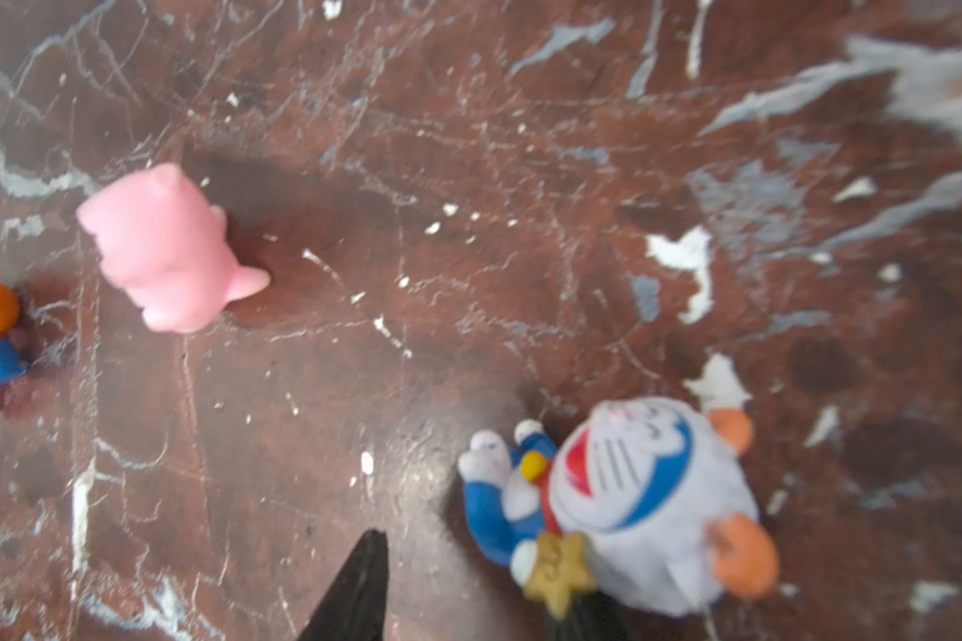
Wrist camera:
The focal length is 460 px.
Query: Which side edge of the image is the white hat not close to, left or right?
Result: left
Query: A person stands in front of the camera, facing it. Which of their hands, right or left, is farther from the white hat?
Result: right
